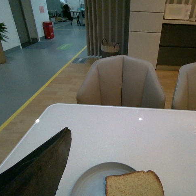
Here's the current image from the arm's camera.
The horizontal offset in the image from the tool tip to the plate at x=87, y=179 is 10.0 centimeters left.
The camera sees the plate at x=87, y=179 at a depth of 43.3 centimeters.
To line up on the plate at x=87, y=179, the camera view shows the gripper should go down.
